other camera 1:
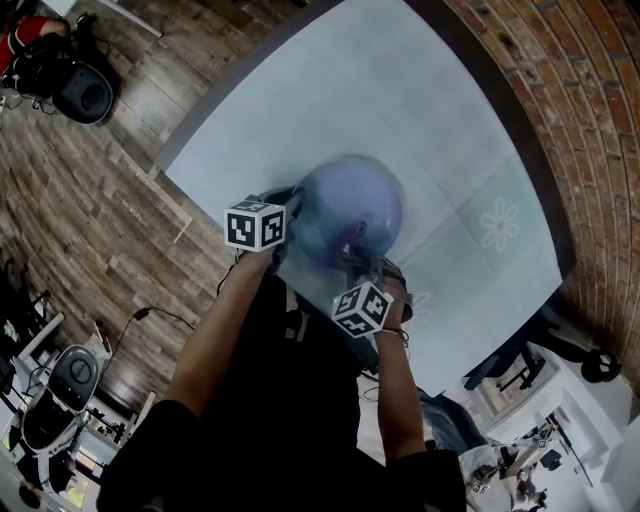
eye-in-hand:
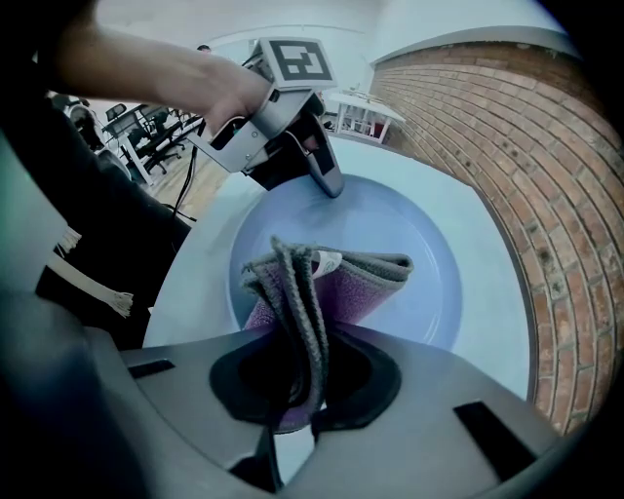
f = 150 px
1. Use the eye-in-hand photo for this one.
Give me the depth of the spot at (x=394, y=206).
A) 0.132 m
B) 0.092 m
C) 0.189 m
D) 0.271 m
C
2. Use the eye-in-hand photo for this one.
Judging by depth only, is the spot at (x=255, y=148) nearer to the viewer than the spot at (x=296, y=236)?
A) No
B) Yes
B
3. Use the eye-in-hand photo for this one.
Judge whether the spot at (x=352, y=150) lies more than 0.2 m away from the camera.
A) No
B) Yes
B
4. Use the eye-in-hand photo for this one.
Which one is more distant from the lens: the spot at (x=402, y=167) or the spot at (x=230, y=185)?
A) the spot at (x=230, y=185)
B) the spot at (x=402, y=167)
B
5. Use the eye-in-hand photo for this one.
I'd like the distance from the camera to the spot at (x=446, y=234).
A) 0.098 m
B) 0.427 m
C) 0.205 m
C
